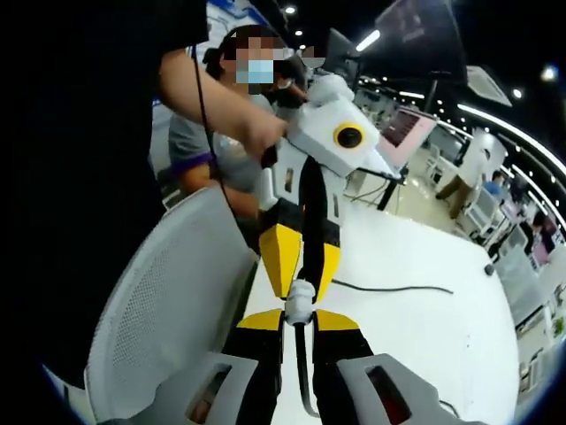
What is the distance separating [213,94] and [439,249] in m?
0.796

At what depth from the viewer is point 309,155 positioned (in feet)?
0.563

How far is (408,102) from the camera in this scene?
370.2 cm

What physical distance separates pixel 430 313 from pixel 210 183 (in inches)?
27.30

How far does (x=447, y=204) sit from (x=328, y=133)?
4.030 metres

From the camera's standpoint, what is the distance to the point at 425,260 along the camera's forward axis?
0.473m

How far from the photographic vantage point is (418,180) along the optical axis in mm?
3328

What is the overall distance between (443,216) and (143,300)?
361.3 cm

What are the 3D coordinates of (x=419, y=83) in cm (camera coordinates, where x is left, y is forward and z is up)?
(-326.5, 294.3, 348.2)

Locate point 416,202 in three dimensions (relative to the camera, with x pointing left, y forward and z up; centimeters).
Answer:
(-202.1, 255.3, 28.8)

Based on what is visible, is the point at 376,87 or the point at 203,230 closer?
the point at 203,230

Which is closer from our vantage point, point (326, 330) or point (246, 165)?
point (326, 330)

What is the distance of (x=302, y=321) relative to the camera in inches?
4.23

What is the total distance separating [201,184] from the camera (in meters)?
0.477

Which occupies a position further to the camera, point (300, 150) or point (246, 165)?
point (246, 165)

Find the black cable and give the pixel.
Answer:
(302,363)

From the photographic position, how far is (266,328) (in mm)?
78

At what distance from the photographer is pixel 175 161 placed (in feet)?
1.446
